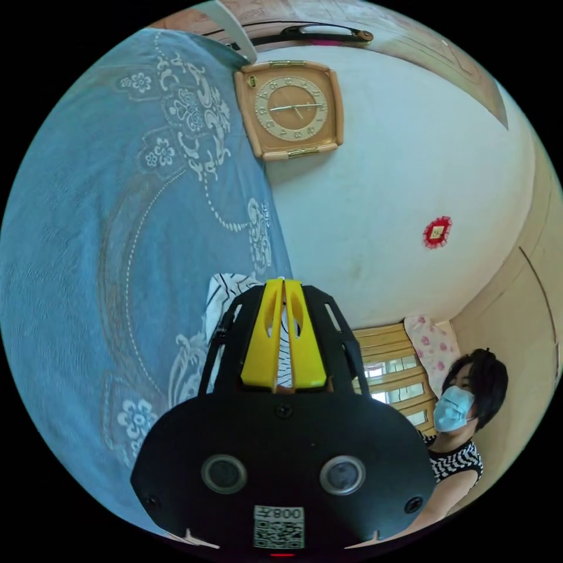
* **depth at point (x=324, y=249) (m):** 1.296
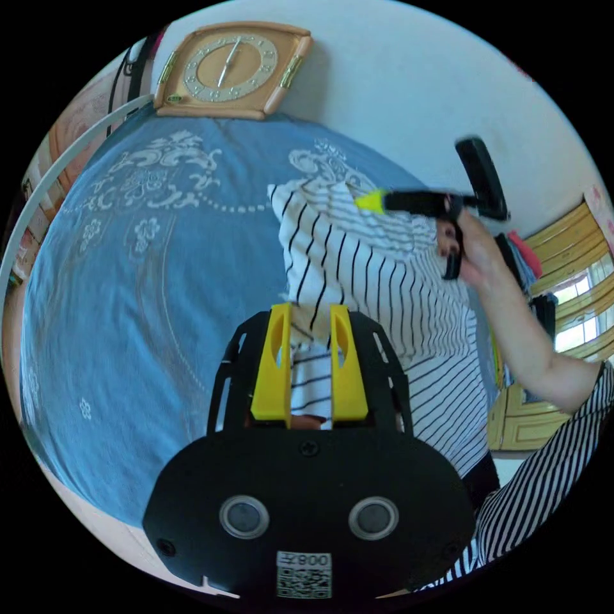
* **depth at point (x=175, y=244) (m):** 0.222
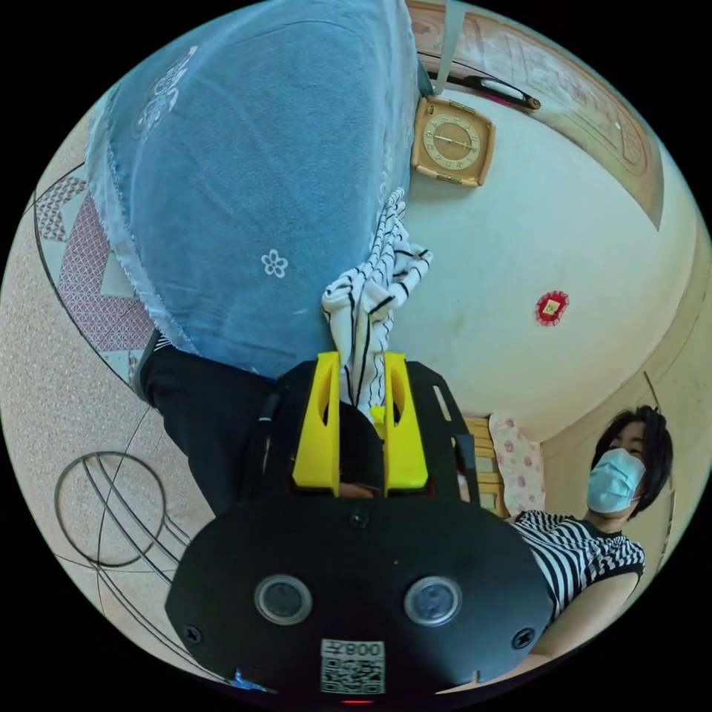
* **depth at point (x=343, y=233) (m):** 0.215
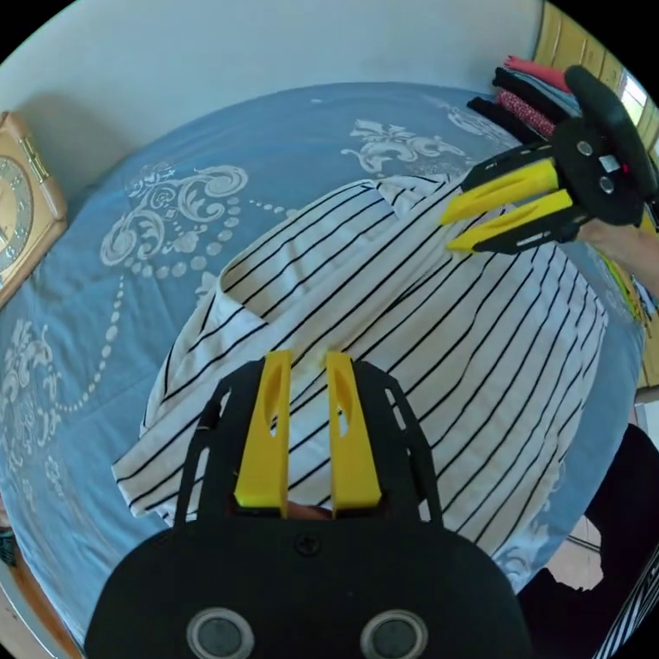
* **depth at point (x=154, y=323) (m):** 0.272
